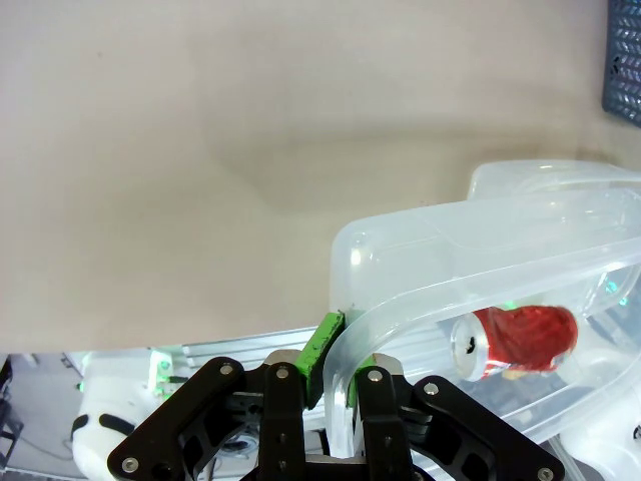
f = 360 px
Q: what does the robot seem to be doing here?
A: It seems to be gripping a container by its rim to hold or move it.
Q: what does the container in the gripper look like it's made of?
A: It looks like clear plastic.
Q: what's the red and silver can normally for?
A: holding a drink
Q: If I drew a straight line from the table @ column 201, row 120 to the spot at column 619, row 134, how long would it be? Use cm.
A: 55 cm
